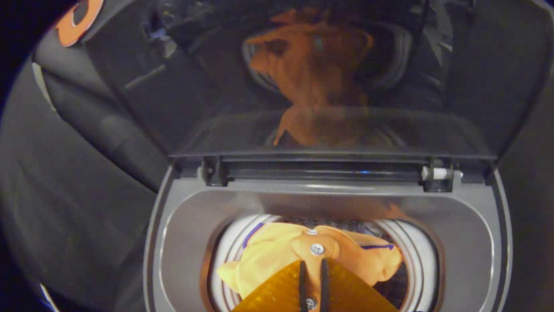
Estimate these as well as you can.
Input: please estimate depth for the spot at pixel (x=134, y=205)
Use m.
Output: 0.805 m.
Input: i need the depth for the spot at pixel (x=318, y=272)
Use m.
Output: 0.119 m.
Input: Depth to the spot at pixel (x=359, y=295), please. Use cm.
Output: 8.3 cm.
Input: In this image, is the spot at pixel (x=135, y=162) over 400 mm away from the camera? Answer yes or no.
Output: Yes.
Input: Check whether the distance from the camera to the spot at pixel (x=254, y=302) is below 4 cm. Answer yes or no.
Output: No.
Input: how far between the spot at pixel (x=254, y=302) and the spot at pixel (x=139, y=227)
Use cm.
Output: 101.4 cm.
